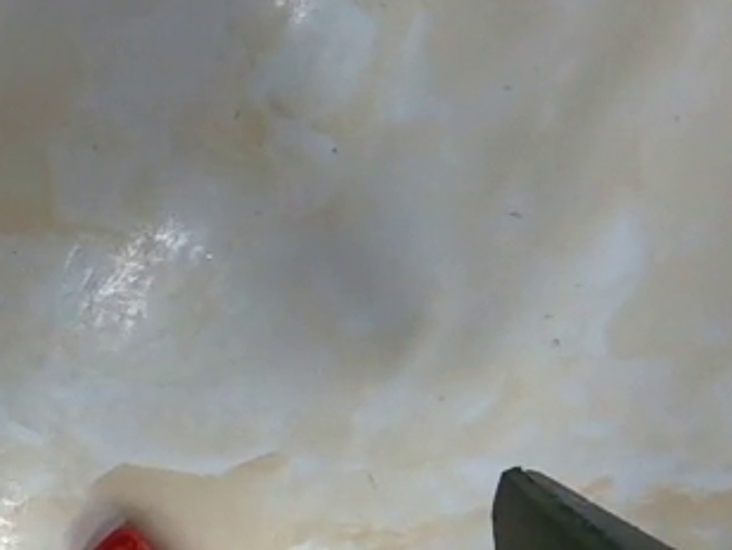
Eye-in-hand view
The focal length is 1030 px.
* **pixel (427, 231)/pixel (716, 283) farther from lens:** pixel (716, 283)
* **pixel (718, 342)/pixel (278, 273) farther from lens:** pixel (718, 342)
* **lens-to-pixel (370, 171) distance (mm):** 143
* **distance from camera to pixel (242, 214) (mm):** 138
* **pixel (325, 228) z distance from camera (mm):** 145
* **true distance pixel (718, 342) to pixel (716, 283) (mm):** 14
